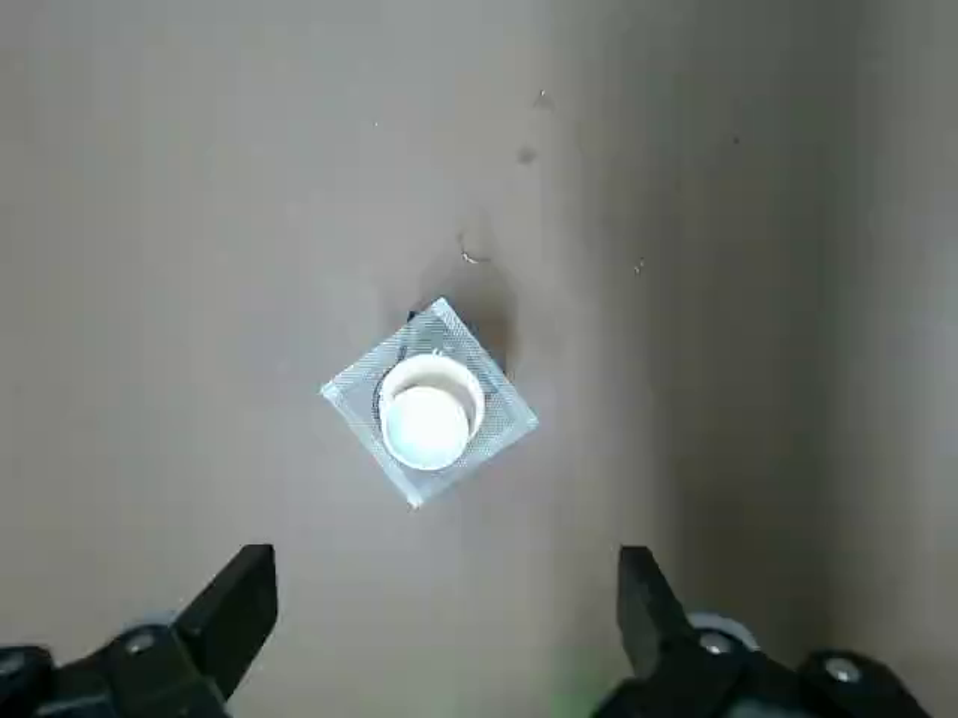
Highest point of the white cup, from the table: 15.4 cm.
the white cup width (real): 8.0 cm.
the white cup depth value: 43.9 cm.
